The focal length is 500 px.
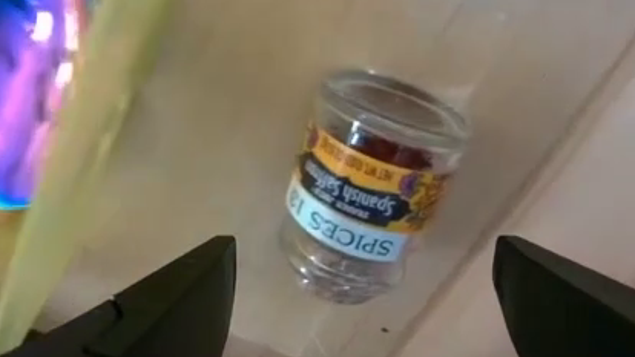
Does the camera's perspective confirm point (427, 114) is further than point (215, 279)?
Yes

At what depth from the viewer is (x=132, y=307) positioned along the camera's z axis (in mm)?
71

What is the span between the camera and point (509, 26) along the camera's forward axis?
13.6cm

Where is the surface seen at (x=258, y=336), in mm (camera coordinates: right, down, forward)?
(-23, 60, 192)

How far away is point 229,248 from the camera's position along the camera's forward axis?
0.333 feet

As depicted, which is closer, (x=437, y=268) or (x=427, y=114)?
(x=427, y=114)

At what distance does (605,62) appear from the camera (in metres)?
0.140

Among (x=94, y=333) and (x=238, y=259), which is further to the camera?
(x=238, y=259)

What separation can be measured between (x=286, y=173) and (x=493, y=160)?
6.5 cm

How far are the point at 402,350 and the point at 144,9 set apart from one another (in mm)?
150

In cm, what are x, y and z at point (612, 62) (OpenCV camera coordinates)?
(8.4, -3.3, 13.9)

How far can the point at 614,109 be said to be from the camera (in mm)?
146

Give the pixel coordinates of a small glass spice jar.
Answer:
(364, 187)

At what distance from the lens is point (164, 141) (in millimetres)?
156

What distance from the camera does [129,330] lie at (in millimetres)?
65

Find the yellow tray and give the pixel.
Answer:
[80, 132]

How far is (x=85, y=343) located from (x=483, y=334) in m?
0.161

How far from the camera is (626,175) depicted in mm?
155
